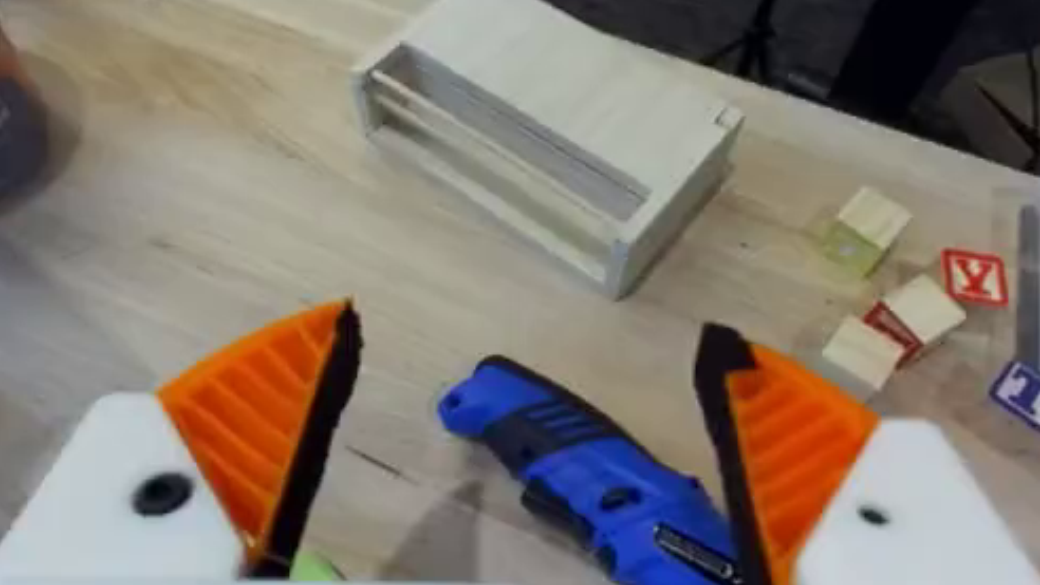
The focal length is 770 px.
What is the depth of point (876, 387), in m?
0.35
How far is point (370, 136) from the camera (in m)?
0.46
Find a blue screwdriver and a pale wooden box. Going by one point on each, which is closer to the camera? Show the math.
Blue screwdriver: pixel (607, 493), depth ~ 31.9 cm
Pale wooden box: pixel (552, 123), depth ~ 40.0 cm
Compare the depths: 31.9 < 40.0
Answer: blue screwdriver
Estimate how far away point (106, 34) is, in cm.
50.5
